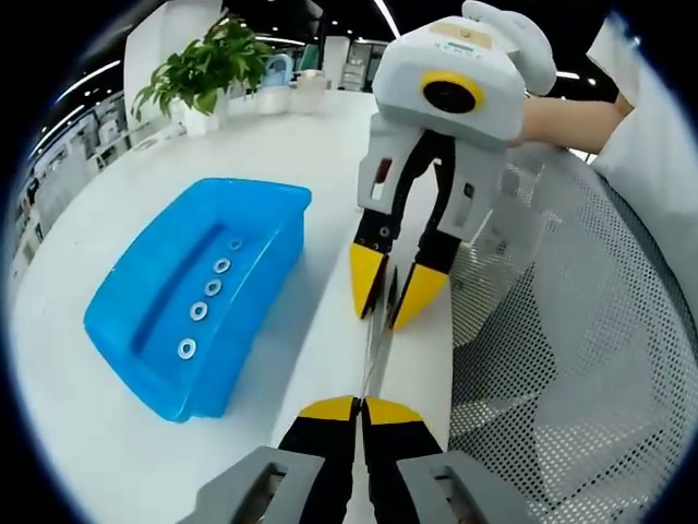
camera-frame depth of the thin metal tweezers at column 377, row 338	15.3 cm
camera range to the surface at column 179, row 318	13.2 cm
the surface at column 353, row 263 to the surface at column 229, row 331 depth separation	3.9 cm
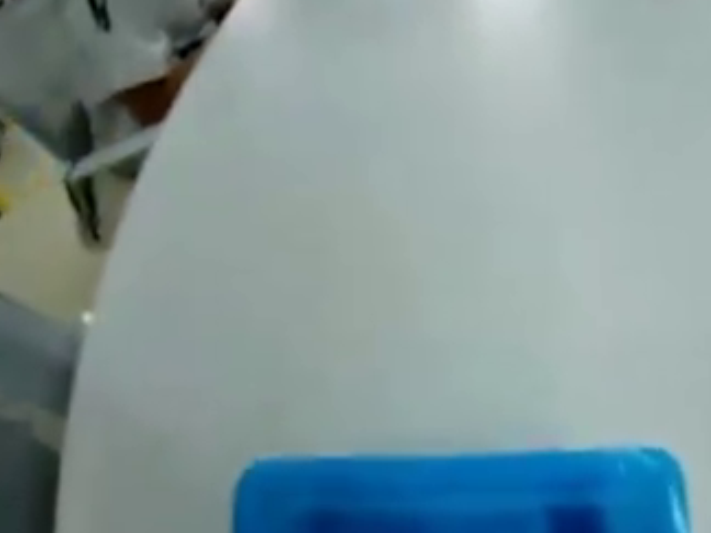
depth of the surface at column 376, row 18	36.5 cm
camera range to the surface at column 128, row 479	17.2 cm
